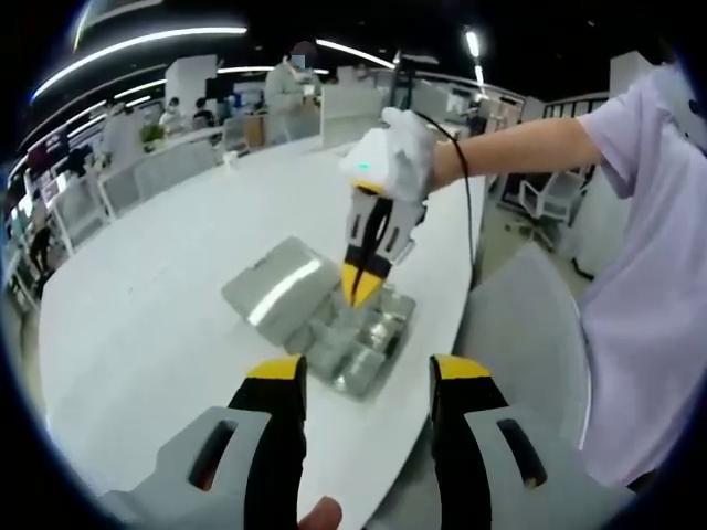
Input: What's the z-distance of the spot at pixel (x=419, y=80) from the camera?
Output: Approx. 422.3cm.
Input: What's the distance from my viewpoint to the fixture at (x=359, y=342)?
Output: Approx. 28.1cm.
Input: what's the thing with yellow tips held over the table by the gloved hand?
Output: a handheld gripper
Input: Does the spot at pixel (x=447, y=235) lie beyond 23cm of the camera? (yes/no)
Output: Yes.
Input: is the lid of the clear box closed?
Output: No, the lid is open.
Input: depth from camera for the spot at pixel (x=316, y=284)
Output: Approx. 35.1cm.
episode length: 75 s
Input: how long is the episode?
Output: 75 s
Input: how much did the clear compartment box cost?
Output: Can't tell its price from the photo.
